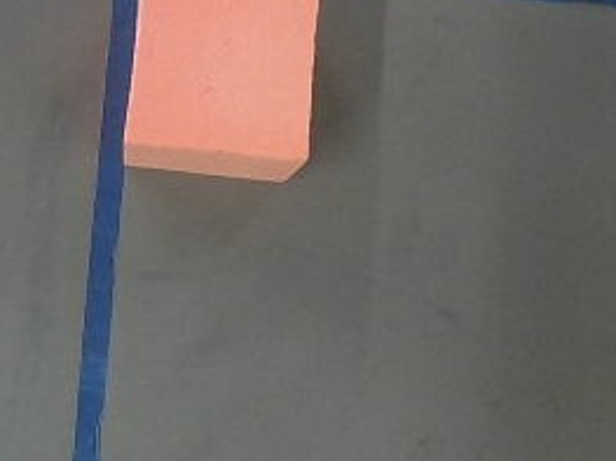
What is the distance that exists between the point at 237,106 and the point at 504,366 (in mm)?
150

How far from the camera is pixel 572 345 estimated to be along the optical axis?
423 mm

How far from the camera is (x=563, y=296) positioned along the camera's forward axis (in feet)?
1.39

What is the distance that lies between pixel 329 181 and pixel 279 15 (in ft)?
0.27

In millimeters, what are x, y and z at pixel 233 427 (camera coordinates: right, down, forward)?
(-28, 73, 401)

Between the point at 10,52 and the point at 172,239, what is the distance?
9.1 centimetres

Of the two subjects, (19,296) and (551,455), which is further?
(551,455)

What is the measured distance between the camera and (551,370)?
0.42 meters

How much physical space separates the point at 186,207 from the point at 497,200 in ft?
0.38

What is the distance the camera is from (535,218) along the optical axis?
0.42 m

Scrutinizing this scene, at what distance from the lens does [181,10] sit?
345 millimetres

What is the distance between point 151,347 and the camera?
1.307 ft

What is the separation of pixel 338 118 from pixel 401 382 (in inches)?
4.00

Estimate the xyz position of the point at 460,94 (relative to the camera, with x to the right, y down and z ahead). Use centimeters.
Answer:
(5.6, -5.0, 42.1)

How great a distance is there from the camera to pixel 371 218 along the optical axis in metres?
0.41

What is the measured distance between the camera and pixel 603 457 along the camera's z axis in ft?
1.39

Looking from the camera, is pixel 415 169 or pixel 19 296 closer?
pixel 19 296

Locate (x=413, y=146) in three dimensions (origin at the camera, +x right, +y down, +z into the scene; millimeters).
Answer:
(39, -31, 417)

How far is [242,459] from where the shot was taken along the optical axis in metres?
0.40
